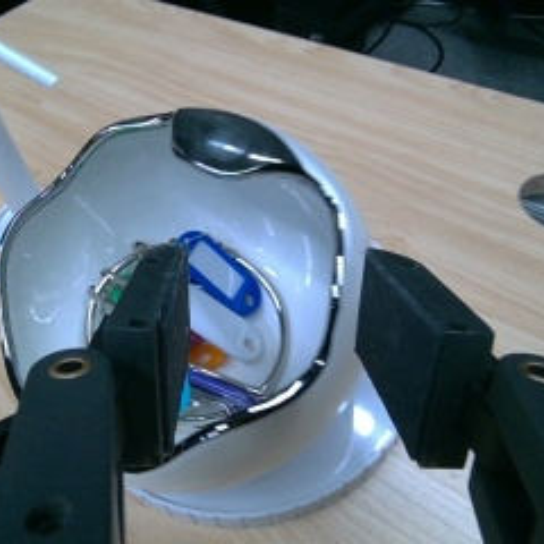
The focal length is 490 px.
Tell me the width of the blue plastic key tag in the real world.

approx. 2.0 centimetres

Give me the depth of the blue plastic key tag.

approx. 21.7 centimetres

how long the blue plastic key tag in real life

approx. 4.5 centimetres

